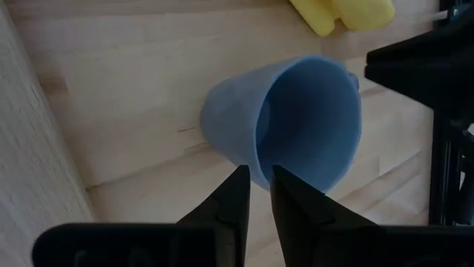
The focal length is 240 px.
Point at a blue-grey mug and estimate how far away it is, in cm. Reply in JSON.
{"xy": [296, 122], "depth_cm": 20.1}
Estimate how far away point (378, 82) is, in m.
0.200
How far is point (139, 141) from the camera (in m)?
0.192
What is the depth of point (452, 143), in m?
0.434
